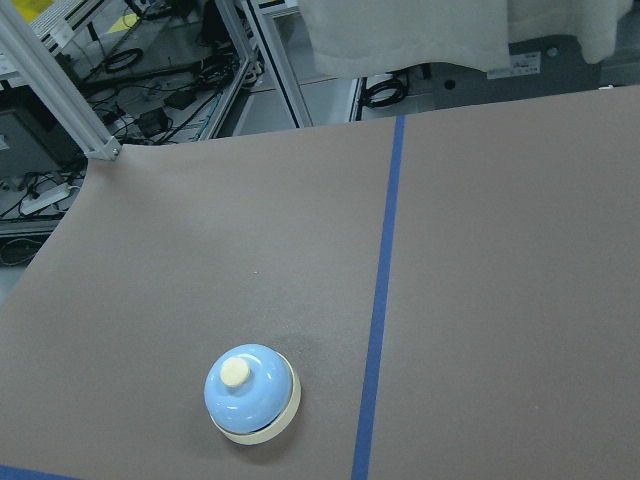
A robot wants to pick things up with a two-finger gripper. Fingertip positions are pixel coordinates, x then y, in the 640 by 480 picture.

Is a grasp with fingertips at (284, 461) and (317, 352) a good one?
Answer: No

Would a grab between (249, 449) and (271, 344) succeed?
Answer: Yes

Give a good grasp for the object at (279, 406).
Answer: [[207, 441], [297, 349]]

